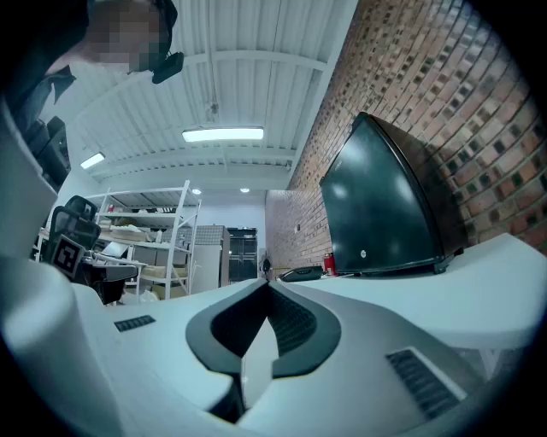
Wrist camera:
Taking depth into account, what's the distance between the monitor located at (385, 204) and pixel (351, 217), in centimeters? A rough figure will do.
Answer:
14 cm
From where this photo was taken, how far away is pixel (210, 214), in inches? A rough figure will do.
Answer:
239 in
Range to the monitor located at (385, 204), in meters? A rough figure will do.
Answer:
0.27 m
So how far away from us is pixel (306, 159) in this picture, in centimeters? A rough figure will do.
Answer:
174 cm
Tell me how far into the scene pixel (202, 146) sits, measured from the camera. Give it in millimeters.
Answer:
2130 mm
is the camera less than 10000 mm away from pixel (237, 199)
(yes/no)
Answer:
yes
